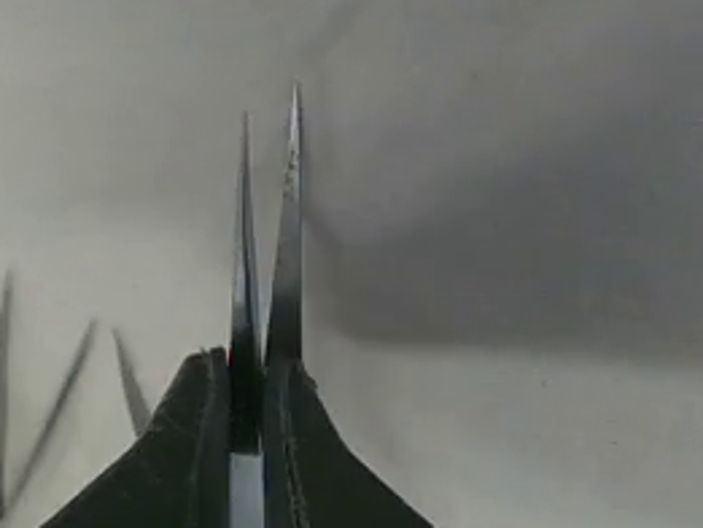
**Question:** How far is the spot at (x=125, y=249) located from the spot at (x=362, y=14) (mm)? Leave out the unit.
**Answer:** 66

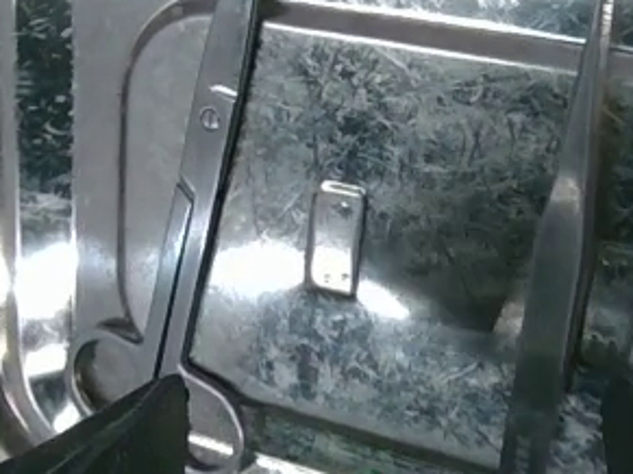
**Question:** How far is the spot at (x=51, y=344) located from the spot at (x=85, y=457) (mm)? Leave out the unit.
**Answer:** 122

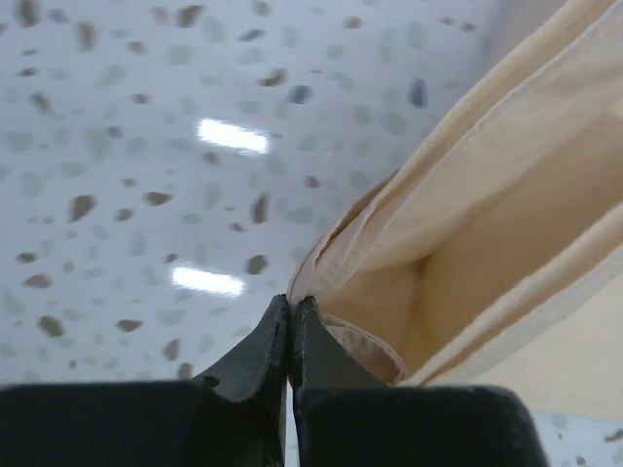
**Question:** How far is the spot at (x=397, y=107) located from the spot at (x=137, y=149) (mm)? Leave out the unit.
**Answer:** 197

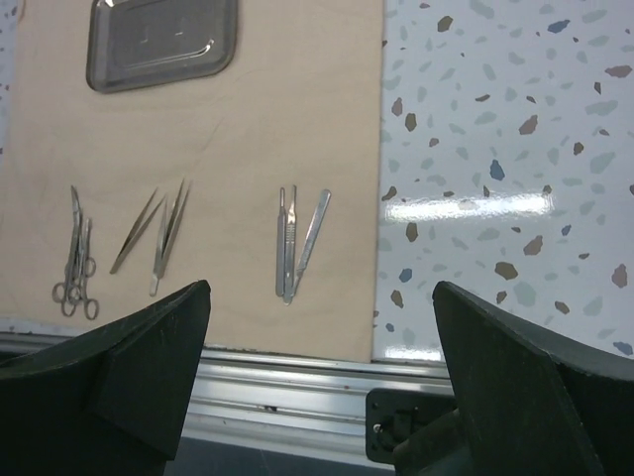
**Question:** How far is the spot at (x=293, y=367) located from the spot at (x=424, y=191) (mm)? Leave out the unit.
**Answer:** 238

